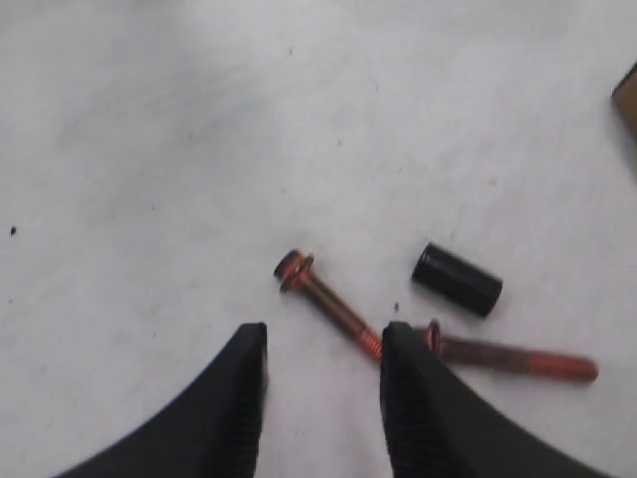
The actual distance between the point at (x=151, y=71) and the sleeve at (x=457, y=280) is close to 0.18m.
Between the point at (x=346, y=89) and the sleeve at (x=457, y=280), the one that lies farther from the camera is the point at (x=346, y=89).
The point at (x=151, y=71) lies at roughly 0.24m from the camera.
